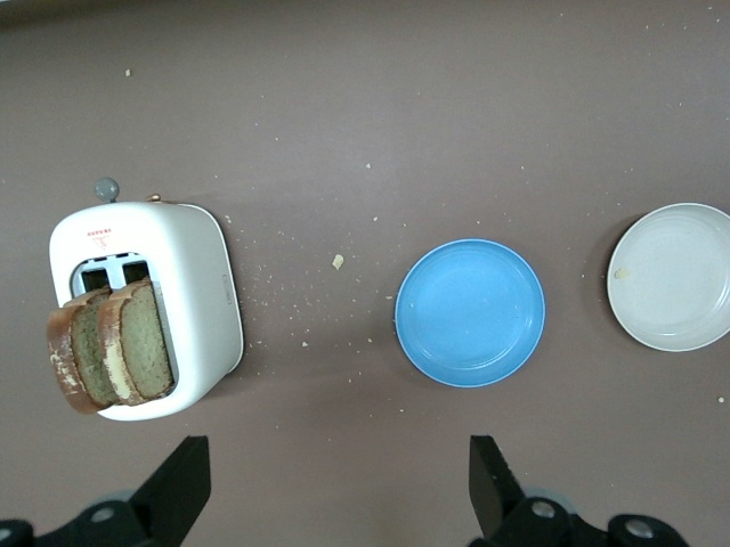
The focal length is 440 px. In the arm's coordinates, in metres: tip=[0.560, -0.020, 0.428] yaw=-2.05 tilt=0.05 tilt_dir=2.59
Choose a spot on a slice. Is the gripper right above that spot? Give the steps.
Slice: at (74, 348)
Spot straight below the gripper: (362, 281)
Error right in the image ≈ -0.239 m
Error up in the image ≈ -0.020 m
Image right, in the arm's axes = (cos(yaw), sin(yaw)) = (cos(-2.05), sin(-2.05)) = (-0.461, -0.887)
Image up, in the arm's axes = (-sin(yaw), cos(yaw)) = (0.887, -0.461)
Move = error right * image right + error up * image up = -0.239 * (-0.461, -0.887) + (-0.020) * (0.887, -0.461) = (0.092, 0.221) m
Target = tip + move = (0.560, -0.020) + (0.092, 0.221) = (0.652, 0.201) m
Distance to move = sqrt(0.092^2 + 0.221^2) = 0.239 m
Lined up (within 0.02 m)? 0.239 >= 0.02, so no
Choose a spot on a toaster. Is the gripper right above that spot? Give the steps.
Toaster: at (112, 244)
Spot straight below the gripper: (362, 281)
Error right in the image ≈ -0.239 m
Error up in the image ≈ 0.063 m
Image right, in the arm's axes = (cos(yaw), sin(yaw)) = (cos(-2.05), sin(-2.05)) = (-0.461, -0.887)
Image up, in the arm's axes = (-sin(yaw), cos(yaw)) = (0.887, -0.461)
Move = error right * image right + error up * image up = -0.239 * (-0.461, -0.887) + 0.063 * (0.887, -0.461) = (0.166, 0.183) m
Target = tip + move = (0.560, -0.020) + (0.166, 0.183) = (0.726, 0.163) m
Distance to move = sqrt(0.166^2 + 0.183^2) = 0.247 m
Lined up (within 0.02 m)? 0.247 >= 0.02, so no
